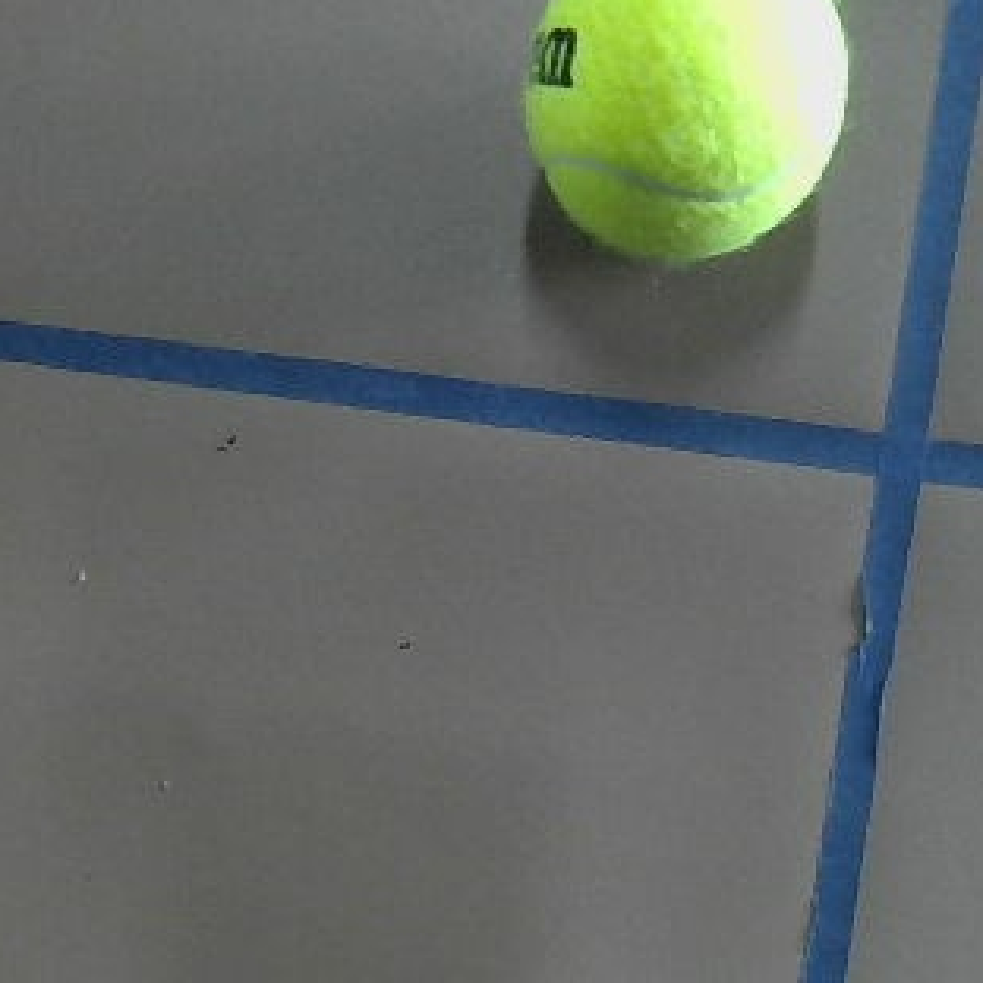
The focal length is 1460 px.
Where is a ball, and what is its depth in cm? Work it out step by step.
Location: (688, 48)
Edge pixels: (527, 92), (845, 92)
Span in the image = 845 - 527 = 318 px
True span ≈ 6.4 cm
Distance = focal length · true span / span in the image = 1460 · 6.4 / 318 = 29.4 cm
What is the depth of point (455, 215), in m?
0.35
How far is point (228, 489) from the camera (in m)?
0.35
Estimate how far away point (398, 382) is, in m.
0.35
